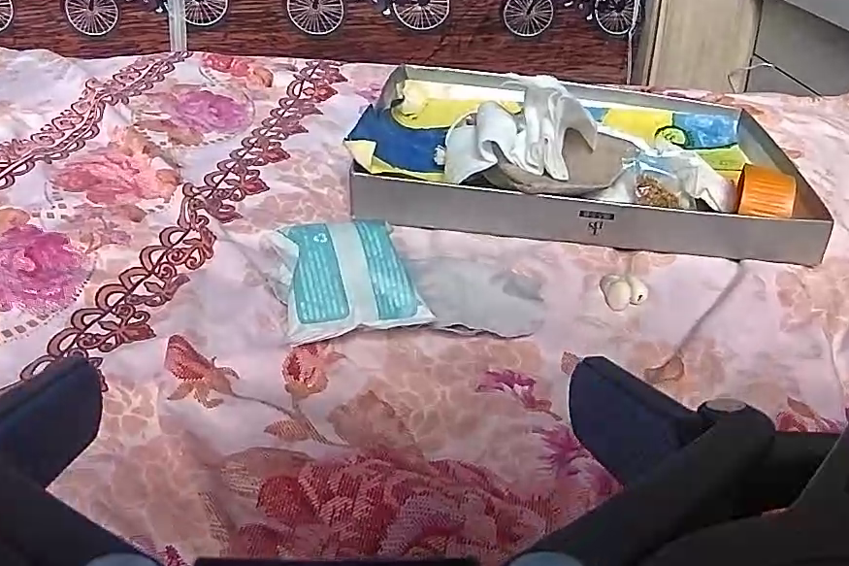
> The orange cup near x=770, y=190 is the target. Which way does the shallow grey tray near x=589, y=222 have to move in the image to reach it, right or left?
right
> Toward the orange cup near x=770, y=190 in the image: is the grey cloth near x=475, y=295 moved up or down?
up
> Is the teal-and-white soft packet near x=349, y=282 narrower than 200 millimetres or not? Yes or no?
yes
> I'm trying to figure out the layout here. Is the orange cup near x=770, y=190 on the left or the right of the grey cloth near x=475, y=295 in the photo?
right
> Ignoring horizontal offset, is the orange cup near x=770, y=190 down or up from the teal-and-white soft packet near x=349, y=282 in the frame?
up
